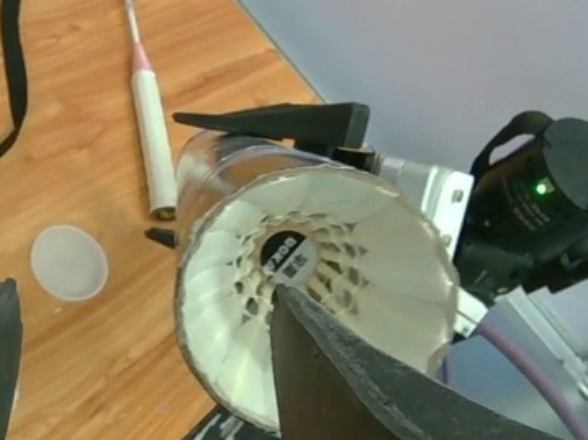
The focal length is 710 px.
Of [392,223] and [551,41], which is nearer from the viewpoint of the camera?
[392,223]

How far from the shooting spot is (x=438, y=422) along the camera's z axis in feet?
0.274

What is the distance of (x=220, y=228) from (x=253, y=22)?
30.37 inches

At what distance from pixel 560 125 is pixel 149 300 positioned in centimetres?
34.6

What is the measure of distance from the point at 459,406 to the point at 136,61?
0.661m

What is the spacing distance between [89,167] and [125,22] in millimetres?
210

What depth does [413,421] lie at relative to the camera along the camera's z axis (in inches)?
3.29

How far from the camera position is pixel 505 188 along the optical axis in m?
0.384

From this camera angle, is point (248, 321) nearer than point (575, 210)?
Yes

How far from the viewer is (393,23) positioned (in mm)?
898

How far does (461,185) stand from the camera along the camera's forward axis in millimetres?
322

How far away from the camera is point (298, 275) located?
18.3cm

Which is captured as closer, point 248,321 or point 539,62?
point 248,321

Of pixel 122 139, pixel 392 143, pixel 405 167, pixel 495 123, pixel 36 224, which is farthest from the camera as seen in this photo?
pixel 392 143

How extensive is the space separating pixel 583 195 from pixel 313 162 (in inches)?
9.12

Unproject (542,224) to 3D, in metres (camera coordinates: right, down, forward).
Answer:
(0.119, 0.002, 0.377)

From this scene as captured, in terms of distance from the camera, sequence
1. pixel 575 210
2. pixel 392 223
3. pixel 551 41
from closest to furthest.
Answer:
1. pixel 392 223
2. pixel 575 210
3. pixel 551 41

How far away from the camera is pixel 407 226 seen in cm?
17.1

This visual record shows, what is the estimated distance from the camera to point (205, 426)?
0.563 m

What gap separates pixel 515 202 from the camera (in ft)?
1.246

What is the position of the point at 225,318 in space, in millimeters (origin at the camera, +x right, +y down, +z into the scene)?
(-17, 24, 175)

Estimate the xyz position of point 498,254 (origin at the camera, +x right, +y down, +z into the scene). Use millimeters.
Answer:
(107, 18, 411)

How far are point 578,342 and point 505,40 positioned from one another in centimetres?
38.2
